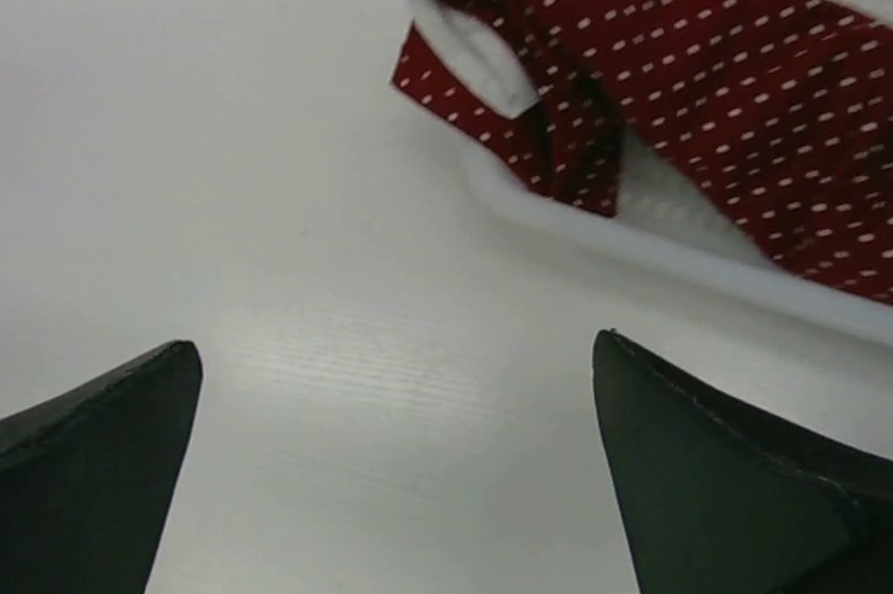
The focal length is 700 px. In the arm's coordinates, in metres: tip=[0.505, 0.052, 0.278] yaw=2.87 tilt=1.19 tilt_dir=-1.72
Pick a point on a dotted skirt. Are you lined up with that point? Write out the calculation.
Dotted skirt: at (726, 69)
Going straight down, the gripper lands at: (543, 421)
Offset right in the picture ≈ 0.097 m
Offset up in the picture ≈ 0.135 m
Picture right, in the arm's axes = (cos(yaw), sin(yaw)) = (cos(2.87), sin(2.87)) = (-0.963, 0.268)
Picture up, in the arm's axes = (-sin(yaw), cos(yaw)) = (-0.268, -0.963)
Move = offset right × picture right + offset up × picture up = 0.097 × (-0.963, 0.268) + 0.135 × (-0.268, -0.963) = (-0.130, -0.104) m
Goal = tip + move = (0.505, 0.052) + (-0.130, -0.104) = (0.375, -0.052) m
Length of the move = √((-0.130)² + (-0.104)²) = 0.166 m
Lined up (within 0.02 m)? 0.166 ≥ 0.02, so no
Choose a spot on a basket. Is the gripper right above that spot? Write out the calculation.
Basket: at (674, 256)
Going straight down, the gripper lands at: (543, 421)
Offset right in the picture ≈ 0.068 m
Offset up in the picture ≈ 0.055 m
Picture right, in the arm's axes = (cos(yaw), sin(yaw)) = (cos(2.87), sin(2.87)) = (-0.963, 0.268)
Picture up, in the arm's axes = (-sin(yaw), cos(yaw)) = (-0.268, -0.963)
Move = offset right × picture right + offset up × picture up = 0.068 × (-0.963, 0.268) + 0.055 × (-0.268, -0.963) = (-0.080, -0.035) m
Goal = tip + move = (0.505, 0.052) + (-0.080, -0.035) = (0.425, 0.017) m
Length of the move = √((-0.080)² + (-0.035)²) = 0.087 m
Lined up (within 0.02 m)? 0.087 ≥ 0.02, so no
